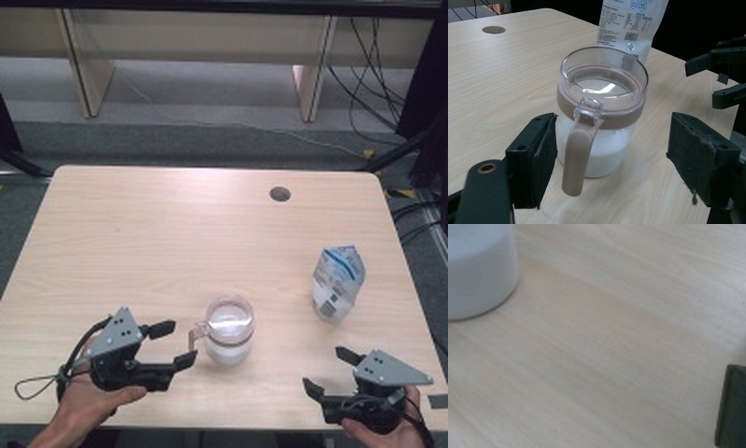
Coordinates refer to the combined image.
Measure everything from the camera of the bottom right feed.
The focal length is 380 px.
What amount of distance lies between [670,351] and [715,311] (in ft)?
0.14

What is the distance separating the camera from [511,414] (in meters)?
0.17

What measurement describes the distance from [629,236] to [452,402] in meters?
0.18

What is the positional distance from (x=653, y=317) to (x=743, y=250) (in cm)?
9.8

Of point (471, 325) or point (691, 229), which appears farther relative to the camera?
point (691, 229)

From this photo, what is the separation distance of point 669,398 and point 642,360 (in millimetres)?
25

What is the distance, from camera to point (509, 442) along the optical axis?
6.20 inches

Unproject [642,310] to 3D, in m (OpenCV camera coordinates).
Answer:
(0.025, -0.015, 0.225)

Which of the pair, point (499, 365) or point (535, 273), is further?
point (535, 273)

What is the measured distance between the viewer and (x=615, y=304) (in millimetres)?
227

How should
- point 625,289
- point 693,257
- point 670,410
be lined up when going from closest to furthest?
point 670,410 → point 625,289 → point 693,257

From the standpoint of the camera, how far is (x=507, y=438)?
158mm

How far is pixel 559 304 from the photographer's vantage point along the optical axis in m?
0.22

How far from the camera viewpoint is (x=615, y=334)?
209mm

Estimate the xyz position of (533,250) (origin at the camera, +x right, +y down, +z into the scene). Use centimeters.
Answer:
(-4.5, -5.9, 26.4)

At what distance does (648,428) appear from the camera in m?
0.17

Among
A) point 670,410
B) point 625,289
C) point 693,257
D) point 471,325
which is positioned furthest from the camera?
point 693,257

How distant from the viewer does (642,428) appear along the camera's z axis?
16.8 centimetres

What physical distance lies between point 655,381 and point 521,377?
0.07 metres

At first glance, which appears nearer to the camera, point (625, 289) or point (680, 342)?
point (680, 342)

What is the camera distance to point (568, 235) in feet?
0.92

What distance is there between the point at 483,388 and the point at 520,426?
29 mm

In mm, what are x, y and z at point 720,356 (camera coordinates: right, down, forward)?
(62, 11, 203)
